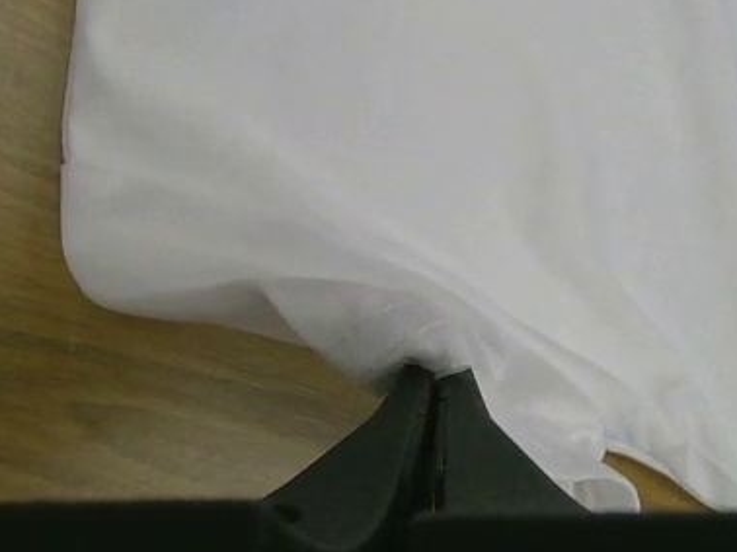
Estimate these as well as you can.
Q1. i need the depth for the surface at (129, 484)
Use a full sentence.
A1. The surface at (129, 484) is at a depth of 0.212m.

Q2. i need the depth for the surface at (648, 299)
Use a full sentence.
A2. The surface at (648, 299) is at a depth of 0.285m.

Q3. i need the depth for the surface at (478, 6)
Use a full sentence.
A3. The surface at (478, 6) is at a depth of 0.243m.

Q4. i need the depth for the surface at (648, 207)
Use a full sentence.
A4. The surface at (648, 207) is at a depth of 0.282m.

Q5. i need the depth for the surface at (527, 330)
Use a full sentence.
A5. The surface at (527, 330) is at a depth of 0.256m.

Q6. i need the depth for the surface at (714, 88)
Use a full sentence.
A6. The surface at (714, 88) is at a depth of 0.291m.

